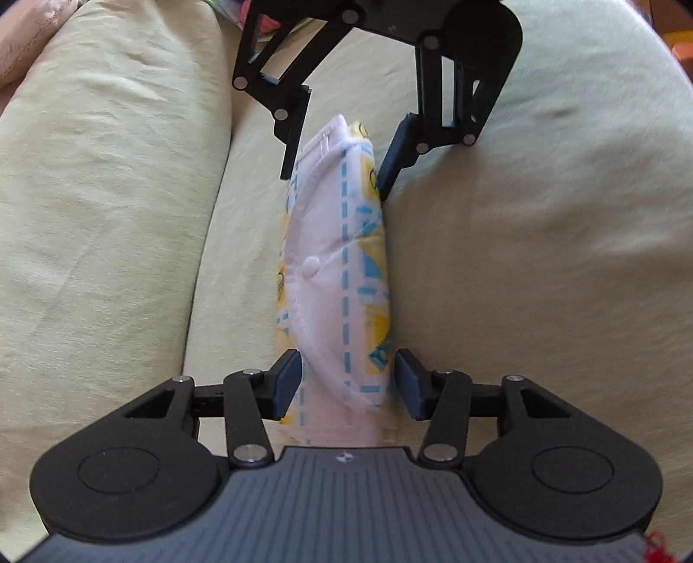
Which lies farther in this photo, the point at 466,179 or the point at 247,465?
the point at 466,179

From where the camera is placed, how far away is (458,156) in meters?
0.17

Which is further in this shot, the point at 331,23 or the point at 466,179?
the point at 466,179

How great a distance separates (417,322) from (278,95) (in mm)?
140

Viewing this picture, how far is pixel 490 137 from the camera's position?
0.520 ft

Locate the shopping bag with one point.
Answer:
(333, 277)

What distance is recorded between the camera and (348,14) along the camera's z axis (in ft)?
0.34

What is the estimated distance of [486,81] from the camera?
129mm

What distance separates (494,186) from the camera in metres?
0.15

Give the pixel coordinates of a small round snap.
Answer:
(311, 265)

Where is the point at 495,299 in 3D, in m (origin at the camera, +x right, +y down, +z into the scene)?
(0.070, 0.007, 0.144)

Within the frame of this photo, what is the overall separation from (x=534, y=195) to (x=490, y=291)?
5.3 cm

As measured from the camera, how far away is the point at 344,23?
0.11 meters

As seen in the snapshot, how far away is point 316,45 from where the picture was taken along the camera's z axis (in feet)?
0.39

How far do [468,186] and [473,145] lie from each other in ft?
0.09

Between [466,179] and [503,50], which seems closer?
[503,50]

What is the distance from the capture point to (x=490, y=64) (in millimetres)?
119

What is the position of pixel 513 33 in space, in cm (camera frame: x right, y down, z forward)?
(7.6, -11.6, 10.0)

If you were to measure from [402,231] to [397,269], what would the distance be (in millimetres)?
23
